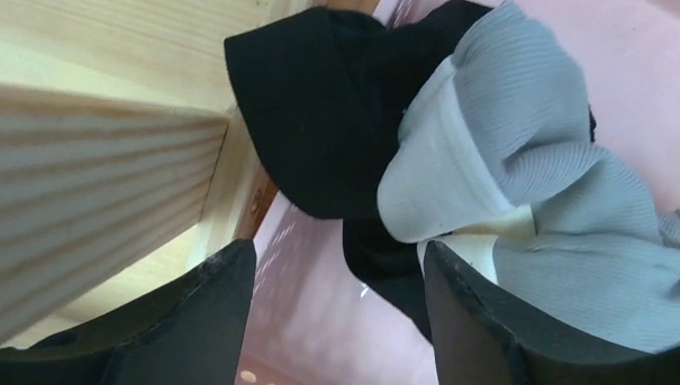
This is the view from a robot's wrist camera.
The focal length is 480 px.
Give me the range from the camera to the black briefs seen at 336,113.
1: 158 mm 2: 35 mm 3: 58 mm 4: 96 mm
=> 1
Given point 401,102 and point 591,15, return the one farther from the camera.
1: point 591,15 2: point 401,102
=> 1
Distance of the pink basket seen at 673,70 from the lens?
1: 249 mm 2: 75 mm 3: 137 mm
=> 1
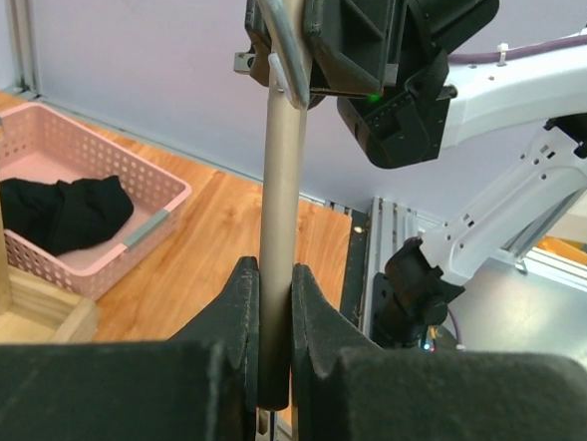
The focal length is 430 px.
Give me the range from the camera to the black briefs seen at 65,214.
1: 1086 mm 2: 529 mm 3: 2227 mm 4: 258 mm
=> 2
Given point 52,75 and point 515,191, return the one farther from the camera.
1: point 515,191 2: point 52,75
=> 2
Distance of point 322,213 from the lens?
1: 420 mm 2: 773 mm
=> 2
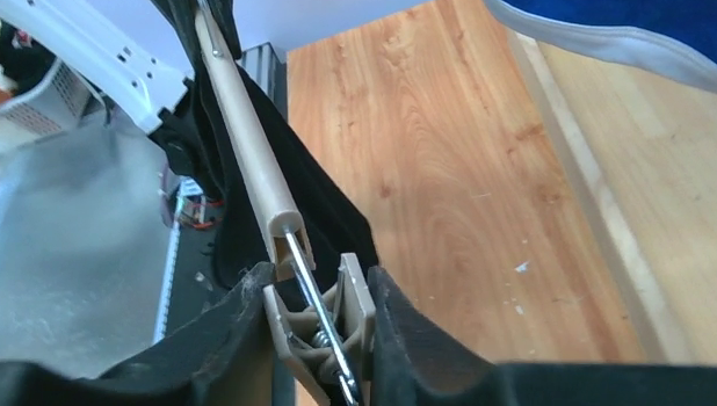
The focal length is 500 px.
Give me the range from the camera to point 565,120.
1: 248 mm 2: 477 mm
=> 2
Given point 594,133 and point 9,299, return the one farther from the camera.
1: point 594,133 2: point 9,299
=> 2
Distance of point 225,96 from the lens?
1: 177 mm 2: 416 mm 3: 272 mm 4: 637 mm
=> 1
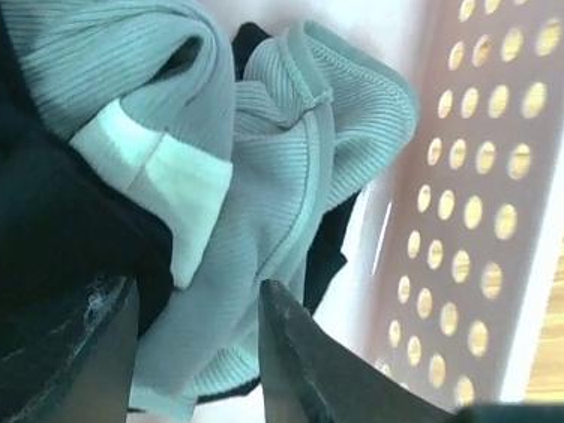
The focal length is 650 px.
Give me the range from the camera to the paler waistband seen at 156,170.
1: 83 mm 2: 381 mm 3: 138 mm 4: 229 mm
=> 3
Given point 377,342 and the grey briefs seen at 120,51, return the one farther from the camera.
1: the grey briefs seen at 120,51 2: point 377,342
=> 2
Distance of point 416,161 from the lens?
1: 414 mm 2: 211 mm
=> 2
